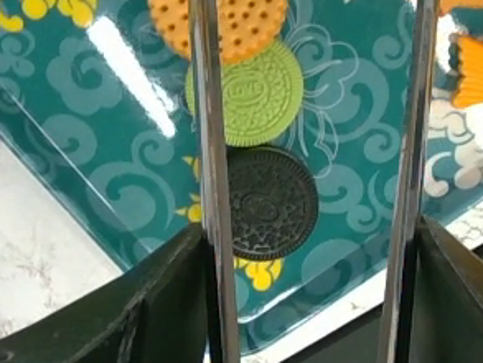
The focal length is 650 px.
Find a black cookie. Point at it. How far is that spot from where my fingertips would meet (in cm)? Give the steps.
Where the fingertips would meet: at (309, 236), depth ~ 14.9 cm
Black cookie: at (271, 185), depth ~ 25.0 cm
Forward = object depth - fingertip depth = 25.0 - 14.9 = 10.1 cm
Right of the fingertips ~ -1.6 cm
Down from the fingertips ~ -0.7 cm
Distance = sqrt(forward**2 + right**2 + down**2) = sqrt(10.1**2 + (-1.6)**2 + (-0.7)**2) = 10.2 cm
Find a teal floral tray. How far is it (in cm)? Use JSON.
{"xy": [51, 50], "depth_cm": 23.8}
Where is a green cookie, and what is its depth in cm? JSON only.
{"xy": [261, 86], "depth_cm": 24.3}
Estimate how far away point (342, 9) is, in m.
0.25
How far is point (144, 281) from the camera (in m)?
0.10
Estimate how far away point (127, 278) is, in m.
0.11
